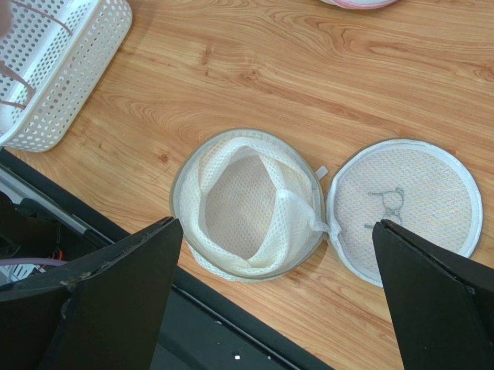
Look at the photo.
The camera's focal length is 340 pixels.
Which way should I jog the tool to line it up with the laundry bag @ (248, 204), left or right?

left

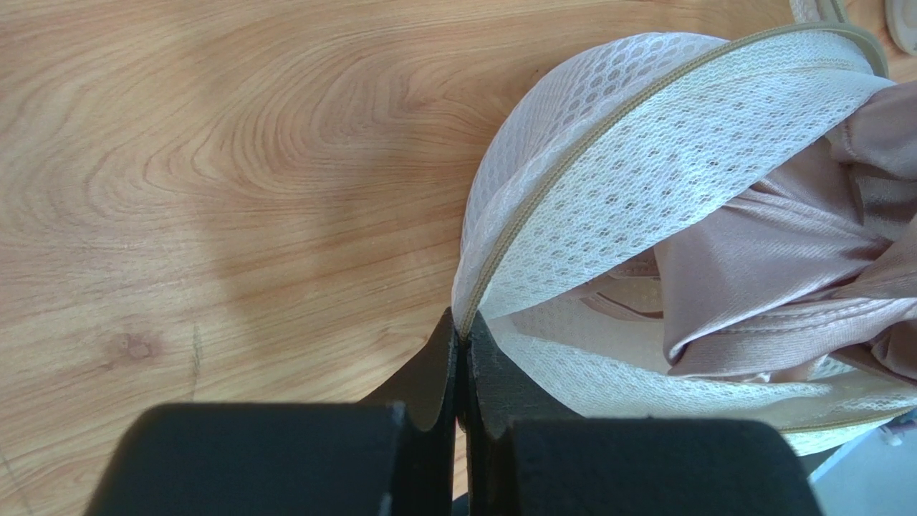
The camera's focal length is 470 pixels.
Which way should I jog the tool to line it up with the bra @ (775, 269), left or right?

right

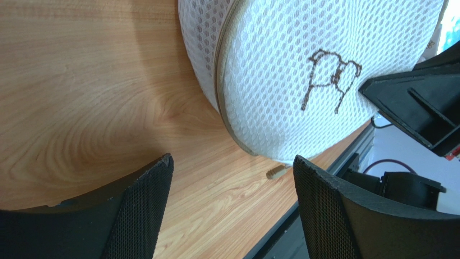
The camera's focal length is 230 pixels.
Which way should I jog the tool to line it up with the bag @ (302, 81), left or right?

right

